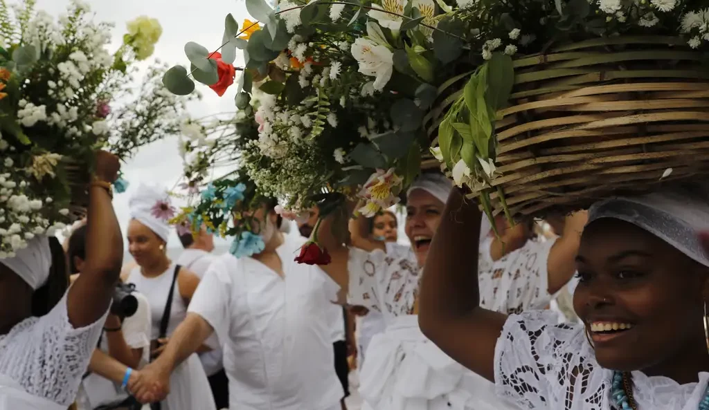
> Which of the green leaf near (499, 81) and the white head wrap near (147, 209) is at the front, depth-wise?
green leaf
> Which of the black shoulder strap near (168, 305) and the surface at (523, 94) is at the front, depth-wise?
surface at (523, 94)
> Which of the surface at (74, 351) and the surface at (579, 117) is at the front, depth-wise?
surface at (579, 117)
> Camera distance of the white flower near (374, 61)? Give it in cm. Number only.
169
